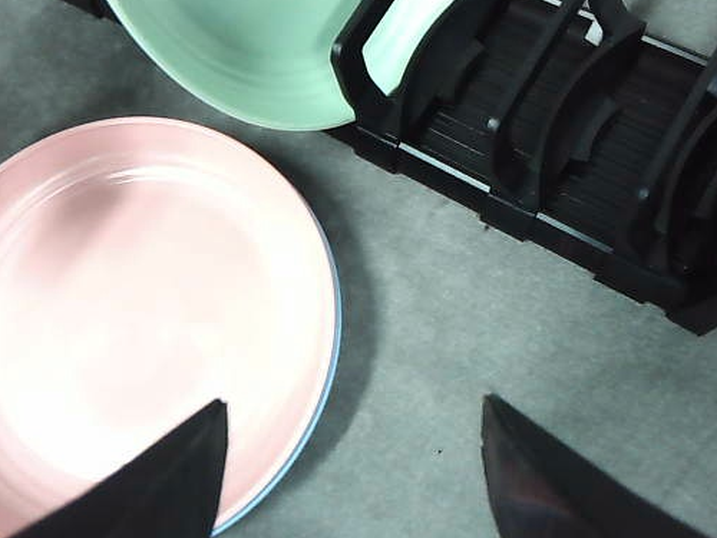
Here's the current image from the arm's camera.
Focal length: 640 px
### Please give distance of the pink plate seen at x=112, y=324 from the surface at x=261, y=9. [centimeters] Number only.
16.5

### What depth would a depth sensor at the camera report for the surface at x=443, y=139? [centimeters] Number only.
32.0

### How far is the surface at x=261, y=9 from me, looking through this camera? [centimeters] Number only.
29.0

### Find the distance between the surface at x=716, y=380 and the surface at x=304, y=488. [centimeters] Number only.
18.3

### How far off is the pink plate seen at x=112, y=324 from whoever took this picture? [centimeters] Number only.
31.6

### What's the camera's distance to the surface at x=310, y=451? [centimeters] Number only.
29.2

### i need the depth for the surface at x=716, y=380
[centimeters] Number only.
27.8

